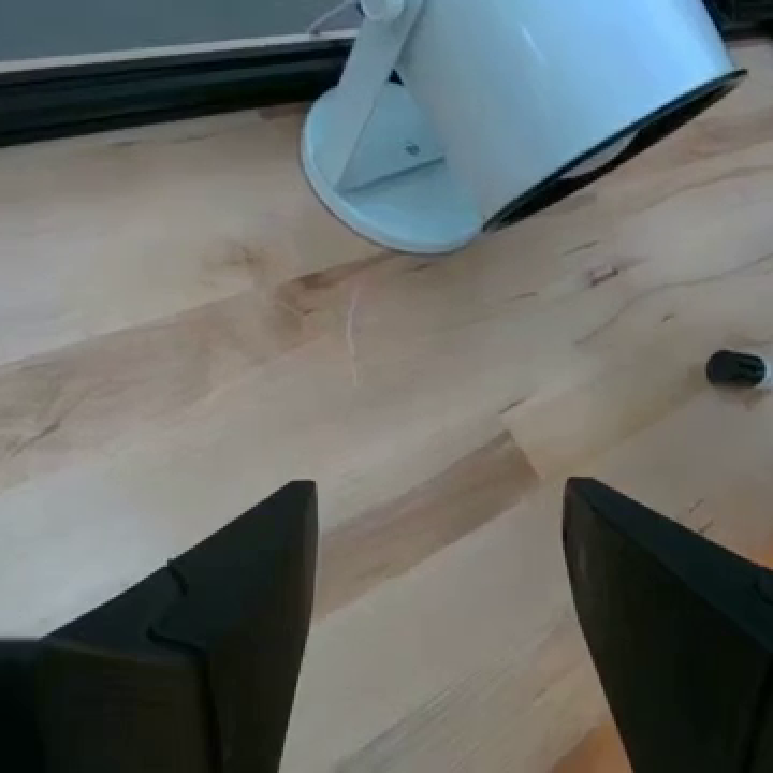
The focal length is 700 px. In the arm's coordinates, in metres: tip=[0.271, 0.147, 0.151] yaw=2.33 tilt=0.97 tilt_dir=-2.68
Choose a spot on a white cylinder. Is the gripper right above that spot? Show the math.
White cylinder: at (537, 76)
Going straight down, the gripper lands at: (230, 676)
Error right in the image ≈ 0.050 m
Error up in the image ≈ 0.166 m
Image right, in the arm's axes = (cos(yaw), sin(yaw)) = (cos(2.33), sin(2.33)) = (-0.688, 0.725)
Image up, in the arm's axes = (-sin(yaw), cos(yaw)) = (-0.725, -0.688)
Move = error right × image right + error up × image up = 0.050 × (-0.688, 0.725) + 0.166 × (-0.725, -0.688) = (-0.155, -0.078) m
New position = tip + move = (0.271, 0.147) + (-0.155, -0.078) = (0.116, 0.069) m
Distance to move = √((-0.155)² + (-0.078)²) = 0.174 m
Lined up (within 0.02 m)? 0.174 ≥ 0.02, so no
